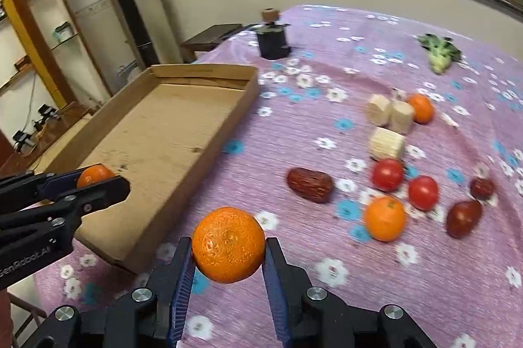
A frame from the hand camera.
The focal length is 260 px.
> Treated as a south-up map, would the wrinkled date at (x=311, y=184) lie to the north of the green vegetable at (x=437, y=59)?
yes
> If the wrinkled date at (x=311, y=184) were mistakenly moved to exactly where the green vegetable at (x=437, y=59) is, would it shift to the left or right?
right
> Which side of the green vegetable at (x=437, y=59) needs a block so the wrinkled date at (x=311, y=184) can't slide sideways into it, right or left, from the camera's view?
left
